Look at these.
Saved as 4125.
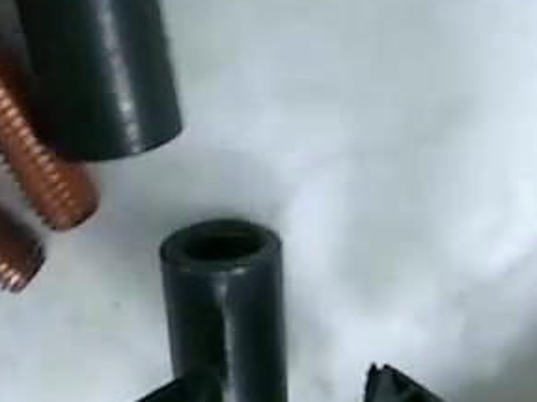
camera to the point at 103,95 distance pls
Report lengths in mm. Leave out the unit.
107
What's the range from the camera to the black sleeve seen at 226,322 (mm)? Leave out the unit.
120
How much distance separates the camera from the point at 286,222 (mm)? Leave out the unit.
127
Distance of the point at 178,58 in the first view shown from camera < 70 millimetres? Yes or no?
no
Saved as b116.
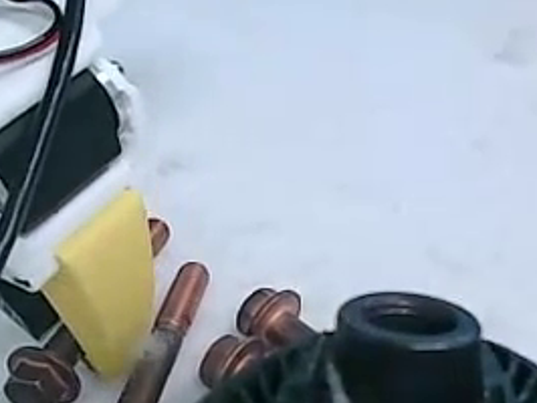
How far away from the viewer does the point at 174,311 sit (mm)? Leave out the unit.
267
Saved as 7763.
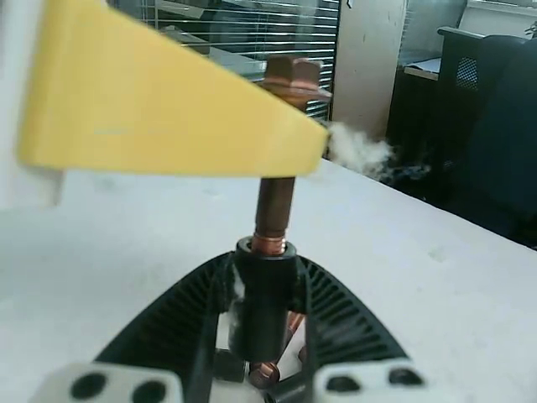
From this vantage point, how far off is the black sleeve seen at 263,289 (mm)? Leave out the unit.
122
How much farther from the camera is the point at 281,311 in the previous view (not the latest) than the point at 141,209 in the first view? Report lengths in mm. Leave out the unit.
128
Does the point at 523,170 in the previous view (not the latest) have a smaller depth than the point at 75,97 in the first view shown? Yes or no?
no
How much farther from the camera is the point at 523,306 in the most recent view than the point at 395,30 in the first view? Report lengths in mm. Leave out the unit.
214
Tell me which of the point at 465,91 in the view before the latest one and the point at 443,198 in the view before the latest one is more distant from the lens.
point at 465,91 in the view before the latest one
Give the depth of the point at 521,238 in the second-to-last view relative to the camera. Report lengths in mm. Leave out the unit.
284
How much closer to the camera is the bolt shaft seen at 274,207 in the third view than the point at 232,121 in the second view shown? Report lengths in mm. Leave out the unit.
231
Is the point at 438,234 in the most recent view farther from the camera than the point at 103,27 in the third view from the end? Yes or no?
yes
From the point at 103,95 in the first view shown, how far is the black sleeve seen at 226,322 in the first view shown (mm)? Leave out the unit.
36
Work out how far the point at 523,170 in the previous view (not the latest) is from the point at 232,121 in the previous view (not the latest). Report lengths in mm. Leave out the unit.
111
